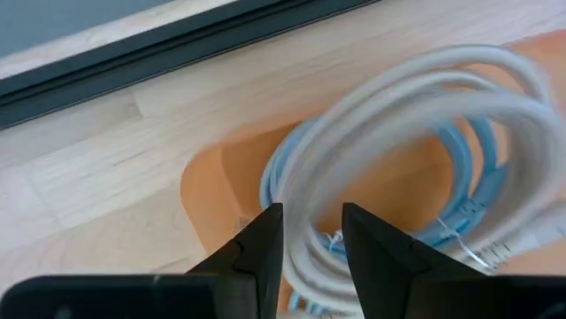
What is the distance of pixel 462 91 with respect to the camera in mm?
124

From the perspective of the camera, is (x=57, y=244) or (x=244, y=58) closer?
(x=244, y=58)

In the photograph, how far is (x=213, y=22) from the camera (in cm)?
14.9

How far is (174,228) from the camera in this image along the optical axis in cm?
18.8

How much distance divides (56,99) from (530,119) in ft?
0.78

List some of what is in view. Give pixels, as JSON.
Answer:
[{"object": "coiled cable", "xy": [416, 151]}]

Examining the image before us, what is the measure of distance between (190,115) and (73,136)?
0.07 metres

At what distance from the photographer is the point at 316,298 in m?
0.14

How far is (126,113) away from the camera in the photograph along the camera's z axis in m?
0.16

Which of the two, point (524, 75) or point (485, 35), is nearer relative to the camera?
point (524, 75)

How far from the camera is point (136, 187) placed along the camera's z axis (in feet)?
0.58

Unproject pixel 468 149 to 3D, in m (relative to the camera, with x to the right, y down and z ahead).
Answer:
(0.105, -0.007, 0.162)

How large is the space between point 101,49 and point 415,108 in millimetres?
156

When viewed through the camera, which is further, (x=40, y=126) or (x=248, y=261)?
(x=40, y=126)

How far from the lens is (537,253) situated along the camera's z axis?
0.698 ft

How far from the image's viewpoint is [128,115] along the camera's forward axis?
162 mm

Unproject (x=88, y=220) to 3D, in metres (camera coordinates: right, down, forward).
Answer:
(-0.125, 0.037, 0.180)

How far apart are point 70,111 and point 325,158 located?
0.14 meters
